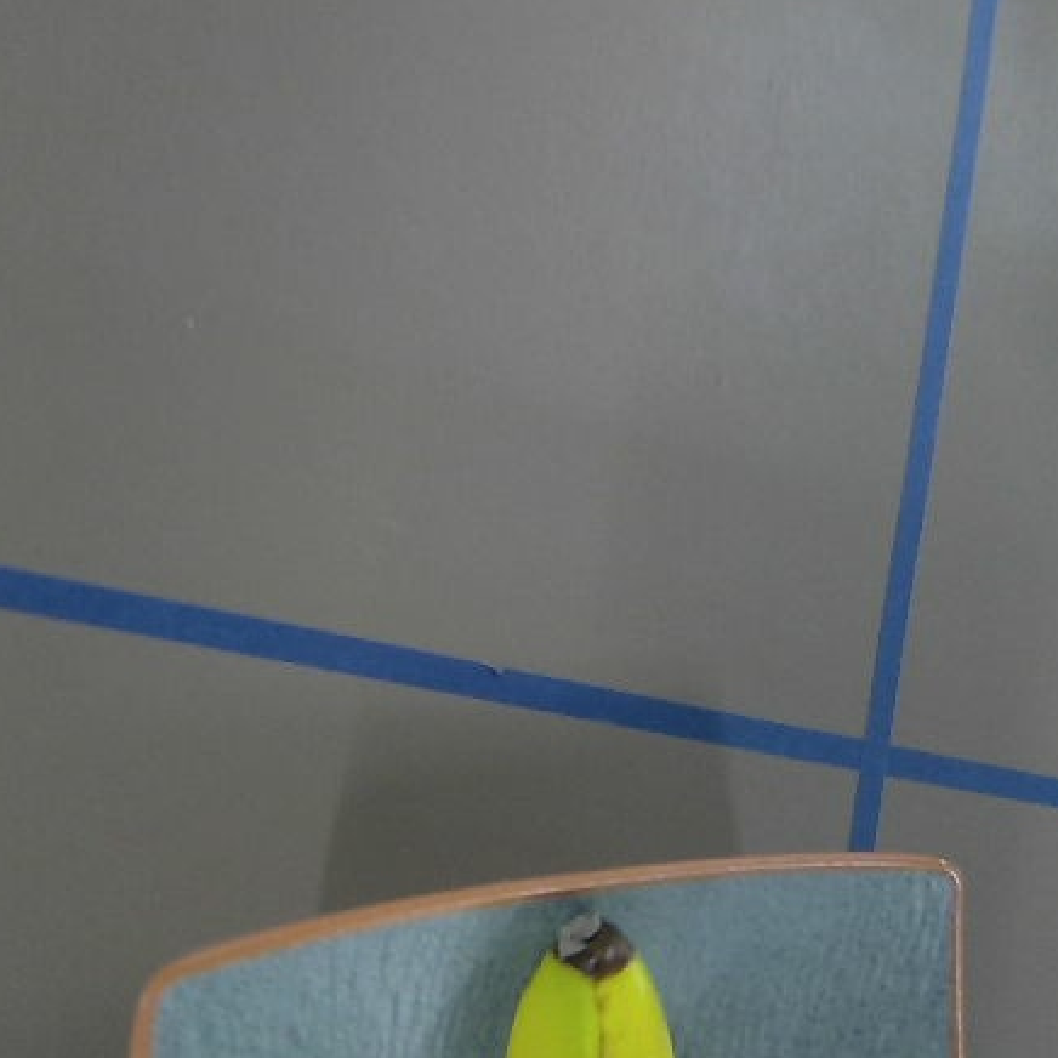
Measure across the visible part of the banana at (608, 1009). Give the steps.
Actual size ~ 3.3 cm
Edges: (518, 1009), (661, 1009)
Size in pixels = 661 - 518 = 143 px
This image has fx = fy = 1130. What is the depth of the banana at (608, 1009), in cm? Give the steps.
Distance = focal length * actual size / size in pixels = 1130 * 3.3 / 143 = 26.1 cm
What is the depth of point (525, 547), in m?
0.33
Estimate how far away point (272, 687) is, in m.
0.30
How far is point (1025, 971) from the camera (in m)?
0.39
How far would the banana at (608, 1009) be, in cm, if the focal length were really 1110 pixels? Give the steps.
Distance = focal length * actual size / size in pixels = 1110 * 3.3 / 143 = 25.6 cm
